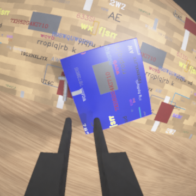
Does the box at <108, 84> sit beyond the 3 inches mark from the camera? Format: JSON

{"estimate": true}

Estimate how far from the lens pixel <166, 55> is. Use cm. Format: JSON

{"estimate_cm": 21.8}

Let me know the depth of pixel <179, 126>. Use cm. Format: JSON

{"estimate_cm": 26.2}

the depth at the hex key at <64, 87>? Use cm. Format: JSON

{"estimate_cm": 21.3}

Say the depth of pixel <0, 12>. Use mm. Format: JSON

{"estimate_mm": 170}

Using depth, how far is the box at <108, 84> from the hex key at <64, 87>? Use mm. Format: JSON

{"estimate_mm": 70}

